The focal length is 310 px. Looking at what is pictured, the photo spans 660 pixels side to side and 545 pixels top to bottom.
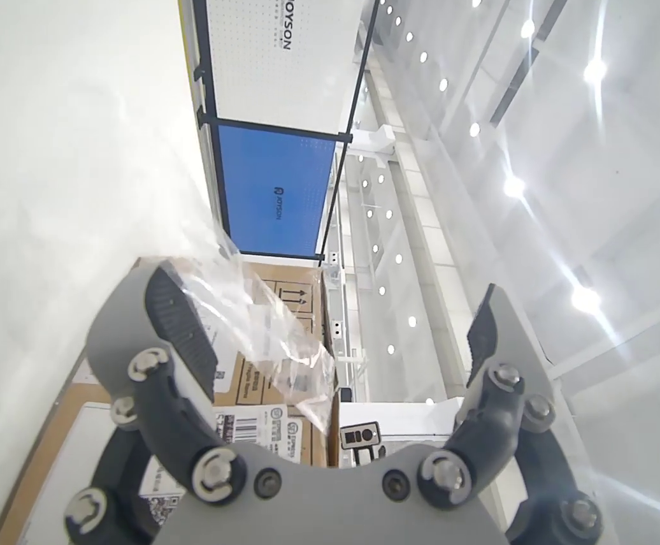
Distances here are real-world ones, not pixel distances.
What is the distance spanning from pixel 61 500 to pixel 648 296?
4922 millimetres

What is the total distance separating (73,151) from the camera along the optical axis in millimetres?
174

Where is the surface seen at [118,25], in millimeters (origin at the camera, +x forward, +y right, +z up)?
(198, -148, 172)

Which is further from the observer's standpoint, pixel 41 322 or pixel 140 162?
pixel 140 162

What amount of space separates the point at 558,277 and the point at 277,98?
4297 mm

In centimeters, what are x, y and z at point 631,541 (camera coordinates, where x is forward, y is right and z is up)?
(293.3, 340.3, -305.8)

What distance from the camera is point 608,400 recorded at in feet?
11.376

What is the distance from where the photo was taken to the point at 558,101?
13.214 feet

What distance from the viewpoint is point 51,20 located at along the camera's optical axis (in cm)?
14.2

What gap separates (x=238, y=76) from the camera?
207.8 centimetres

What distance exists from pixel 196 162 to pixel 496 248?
5608mm

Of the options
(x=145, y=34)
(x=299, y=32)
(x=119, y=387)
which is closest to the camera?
(x=119, y=387)

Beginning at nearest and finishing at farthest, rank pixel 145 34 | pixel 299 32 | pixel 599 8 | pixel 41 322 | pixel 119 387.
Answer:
pixel 119 387, pixel 41 322, pixel 145 34, pixel 299 32, pixel 599 8

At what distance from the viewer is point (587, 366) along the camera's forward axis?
3.767 m

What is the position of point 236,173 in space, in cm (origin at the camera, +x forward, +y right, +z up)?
(263.5, -82.0, 87.1)

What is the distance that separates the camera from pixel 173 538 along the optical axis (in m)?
0.050

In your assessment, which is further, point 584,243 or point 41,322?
point 584,243

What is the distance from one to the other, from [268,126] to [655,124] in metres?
4.189

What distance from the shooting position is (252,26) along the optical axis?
185.7 cm

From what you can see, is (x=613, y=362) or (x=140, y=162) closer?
(x=140, y=162)

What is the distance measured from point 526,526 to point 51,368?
228mm

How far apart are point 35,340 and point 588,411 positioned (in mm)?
5221

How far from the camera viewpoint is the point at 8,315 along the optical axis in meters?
0.139
